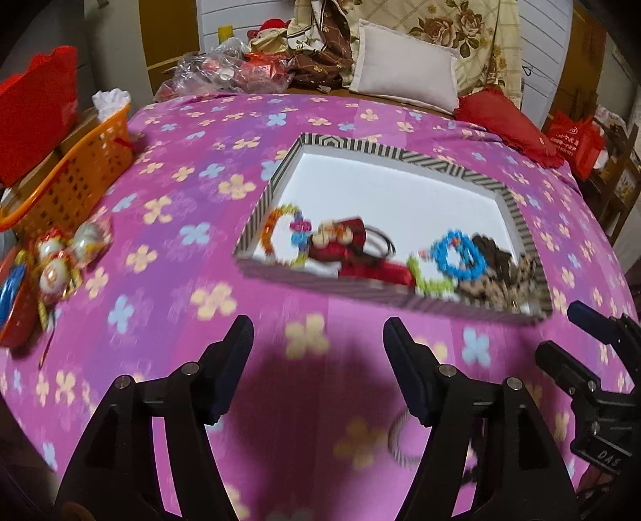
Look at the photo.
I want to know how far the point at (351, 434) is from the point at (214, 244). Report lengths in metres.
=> 0.221 metres
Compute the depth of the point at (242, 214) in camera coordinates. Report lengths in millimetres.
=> 274 millimetres
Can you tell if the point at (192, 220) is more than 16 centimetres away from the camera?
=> Yes
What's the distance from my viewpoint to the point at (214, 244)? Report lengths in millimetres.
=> 247 millimetres
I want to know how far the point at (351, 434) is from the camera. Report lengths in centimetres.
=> 15.0 centimetres
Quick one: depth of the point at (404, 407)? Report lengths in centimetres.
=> 16.1 centimetres
